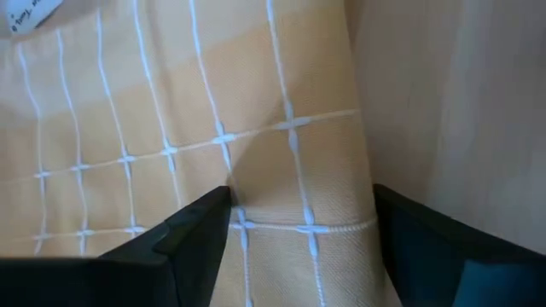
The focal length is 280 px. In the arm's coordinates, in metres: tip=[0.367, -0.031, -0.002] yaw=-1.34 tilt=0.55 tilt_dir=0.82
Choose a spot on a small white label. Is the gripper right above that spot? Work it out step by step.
Small white label: pixel (27, 12)
Spot straight below the gripper: (298, 201)
Error right in the picture ≈ -0.169 m
Error up in the picture ≈ 0.111 m
Picture right, in the arm's axes = (cos(yaw), sin(yaw)) = (cos(-1.34), sin(-1.34)) = (0.229, -0.973)
Picture up, in the arm's axes = (-sin(yaw), cos(yaw)) = (0.973, 0.229)
Move = error right · picture right + error up · picture up = -0.169 · (0.229, -0.973) + 0.111 · (0.973, 0.229) = (0.069, 0.190) m
New position = tip + move = (0.367, -0.031) + (0.069, 0.190) = (0.436, 0.159) m
Distance to move = √(0.069² + 0.190²) = 0.202 m
Lined up (within 0.02 m)? 0.202 ≥ 0.02, so no
